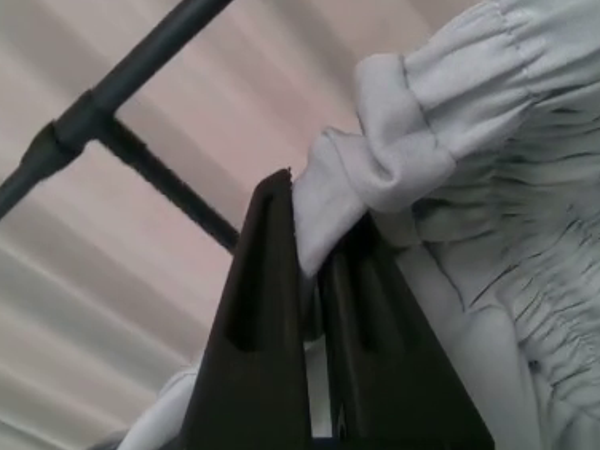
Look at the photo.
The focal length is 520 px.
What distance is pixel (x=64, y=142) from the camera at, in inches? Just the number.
16.0

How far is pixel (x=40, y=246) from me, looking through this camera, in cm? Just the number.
129.5

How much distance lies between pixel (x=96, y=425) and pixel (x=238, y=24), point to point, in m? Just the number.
1.302

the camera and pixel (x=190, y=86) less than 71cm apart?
No.

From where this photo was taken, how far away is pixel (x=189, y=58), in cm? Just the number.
107.5

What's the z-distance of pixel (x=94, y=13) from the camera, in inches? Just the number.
39.2

